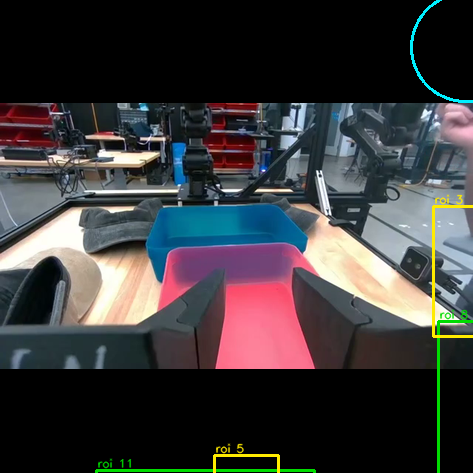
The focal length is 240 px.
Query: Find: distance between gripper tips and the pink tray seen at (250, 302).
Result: 24.7 centimeters.
